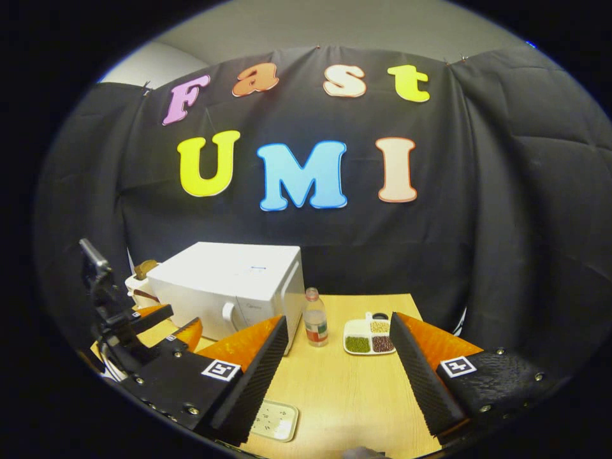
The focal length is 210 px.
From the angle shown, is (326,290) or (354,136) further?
(326,290)

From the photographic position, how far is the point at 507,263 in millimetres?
408

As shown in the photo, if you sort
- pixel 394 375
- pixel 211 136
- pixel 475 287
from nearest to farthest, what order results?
pixel 394 375 → pixel 475 287 → pixel 211 136

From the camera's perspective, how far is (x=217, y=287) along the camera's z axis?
0.420 m

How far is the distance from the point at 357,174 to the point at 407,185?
20.9 cm

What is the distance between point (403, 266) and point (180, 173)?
113.3cm

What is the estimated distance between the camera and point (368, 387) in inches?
12.99

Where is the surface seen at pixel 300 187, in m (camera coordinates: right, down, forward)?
(-0.024, -0.186, 0.791)

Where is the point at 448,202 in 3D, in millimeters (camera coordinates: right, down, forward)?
(591, -135, 700)

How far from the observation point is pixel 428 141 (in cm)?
67.4

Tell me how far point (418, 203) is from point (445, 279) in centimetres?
43.5

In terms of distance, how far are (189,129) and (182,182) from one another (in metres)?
0.299

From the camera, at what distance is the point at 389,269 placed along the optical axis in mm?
805

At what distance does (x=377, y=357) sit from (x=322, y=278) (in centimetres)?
47.0

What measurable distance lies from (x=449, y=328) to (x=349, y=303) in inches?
27.75

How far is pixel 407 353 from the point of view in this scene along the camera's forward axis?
0.290ft

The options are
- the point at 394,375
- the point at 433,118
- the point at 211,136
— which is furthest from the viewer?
the point at 211,136

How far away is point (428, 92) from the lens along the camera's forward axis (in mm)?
607

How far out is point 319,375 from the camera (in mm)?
395

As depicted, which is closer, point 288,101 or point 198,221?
point 288,101

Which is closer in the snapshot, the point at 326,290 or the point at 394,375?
the point at 394,375

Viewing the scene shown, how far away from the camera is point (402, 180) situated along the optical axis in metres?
0.730

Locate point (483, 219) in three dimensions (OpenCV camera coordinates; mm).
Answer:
(611, -45, 512)
